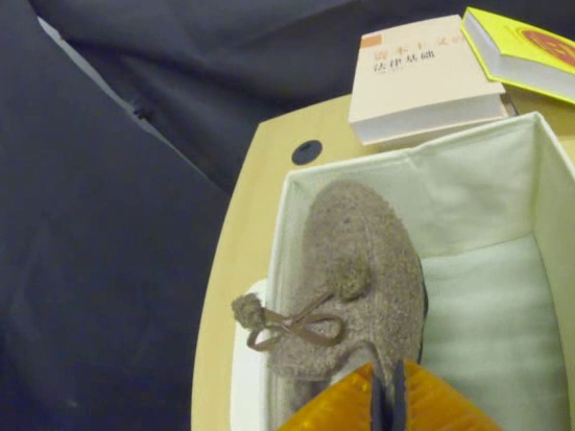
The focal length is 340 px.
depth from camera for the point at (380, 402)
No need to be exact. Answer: about 10 cm
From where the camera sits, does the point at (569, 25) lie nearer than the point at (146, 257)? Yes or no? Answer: yes
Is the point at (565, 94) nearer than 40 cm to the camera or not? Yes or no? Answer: yes
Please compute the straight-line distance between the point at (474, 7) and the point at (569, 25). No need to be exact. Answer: about 20 cm
